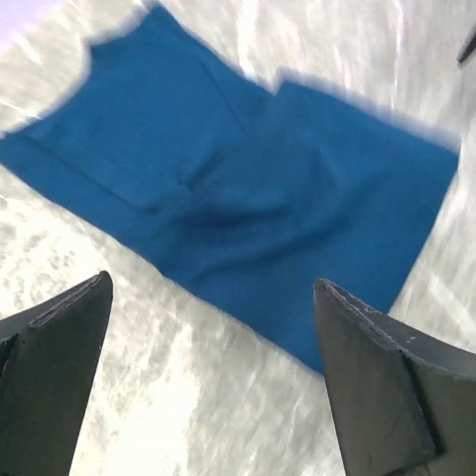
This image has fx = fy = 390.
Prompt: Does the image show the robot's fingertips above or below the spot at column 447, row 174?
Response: below

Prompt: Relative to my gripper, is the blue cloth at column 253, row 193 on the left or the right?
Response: right

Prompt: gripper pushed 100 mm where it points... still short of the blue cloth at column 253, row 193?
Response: yes

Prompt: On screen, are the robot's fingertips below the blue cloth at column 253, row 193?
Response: yes

